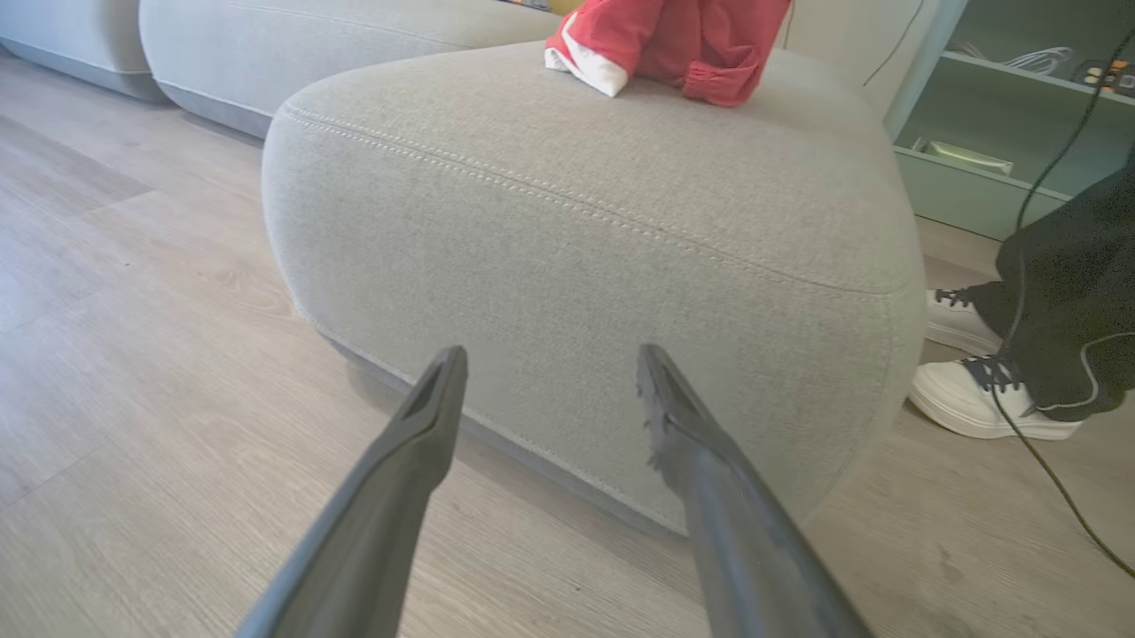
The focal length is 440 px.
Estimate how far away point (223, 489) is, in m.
0.434
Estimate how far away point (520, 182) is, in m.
0.278
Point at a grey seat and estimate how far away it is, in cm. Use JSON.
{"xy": [622, 230], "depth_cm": 25.5}
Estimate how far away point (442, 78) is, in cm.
36.2
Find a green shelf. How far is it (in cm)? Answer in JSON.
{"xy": [964, 194], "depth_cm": 126.4}
